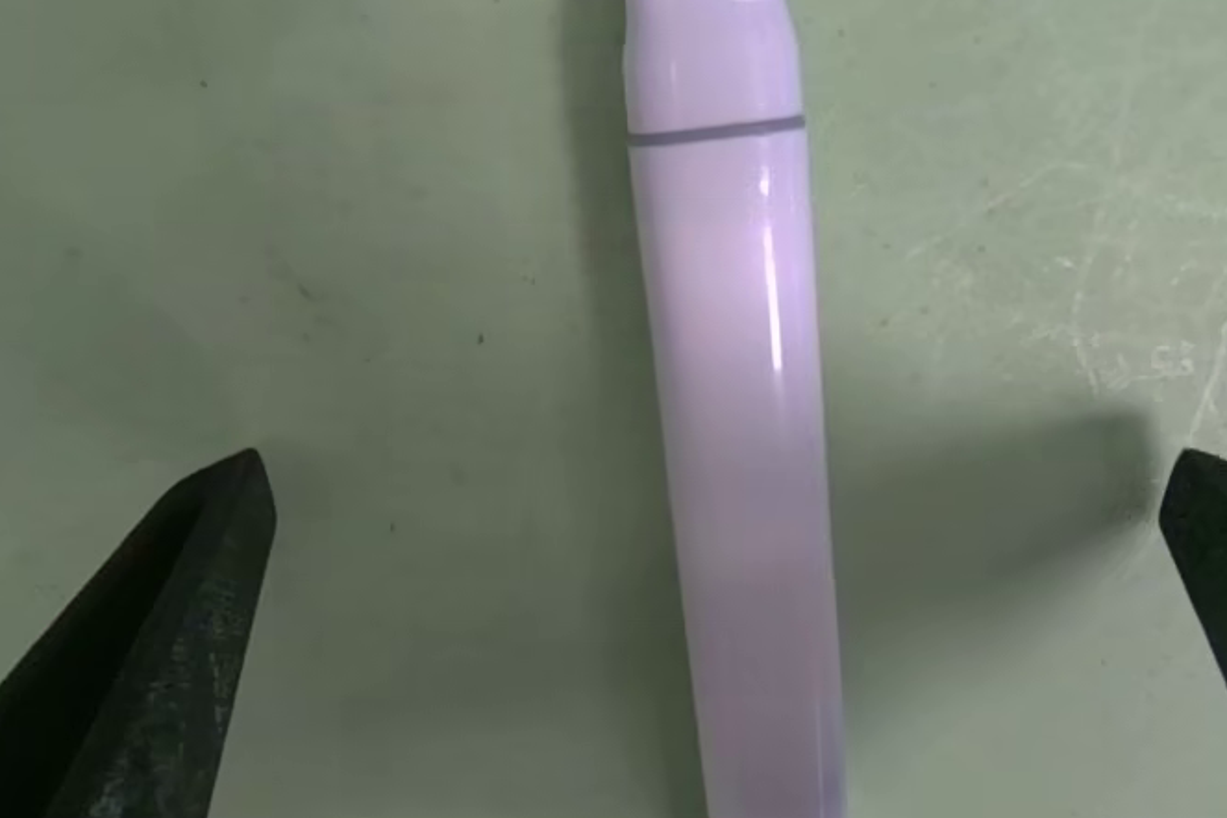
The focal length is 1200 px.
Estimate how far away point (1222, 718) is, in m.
0.139
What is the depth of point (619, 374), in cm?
12.3
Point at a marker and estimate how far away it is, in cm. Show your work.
Pixel: (741, 482)
Endpoints: (671, 496), (828, 484)
Span in pixels = √((828 − 671)² + (496 − 484)²) = 157 px
True span ≈ 1.5 cm
Distance from the camera = focal length × true span ÷ span in pixels = 1200 × 1.5 ÷ 157 = 11.5 cm
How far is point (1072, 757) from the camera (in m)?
0.140
